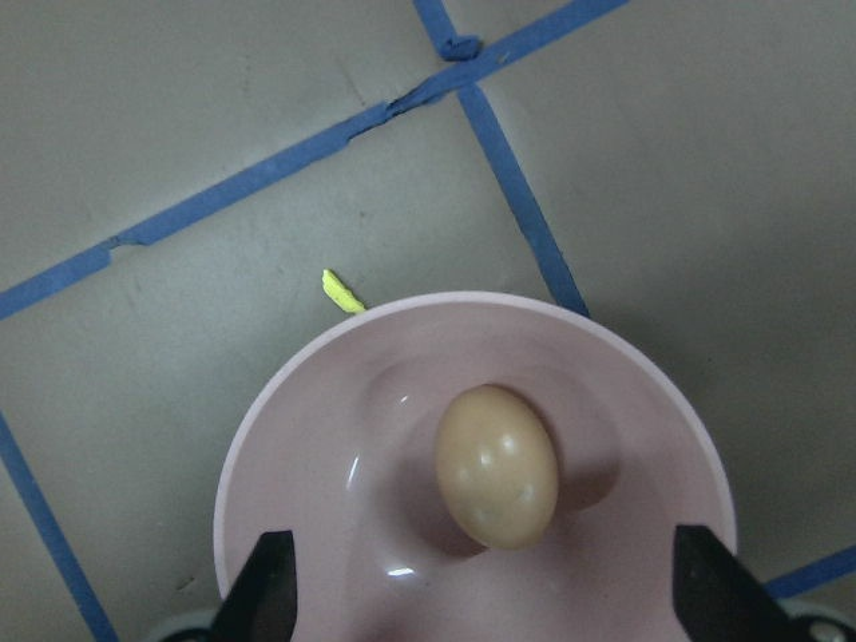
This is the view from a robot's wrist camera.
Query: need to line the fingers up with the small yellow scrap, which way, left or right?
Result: left
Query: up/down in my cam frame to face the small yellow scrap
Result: up
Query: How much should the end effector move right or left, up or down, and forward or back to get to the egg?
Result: right 0.9 cm, then up 1.0 cm, then forward 4.4 cm
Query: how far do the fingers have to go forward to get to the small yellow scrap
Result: approximately 6.4 cm
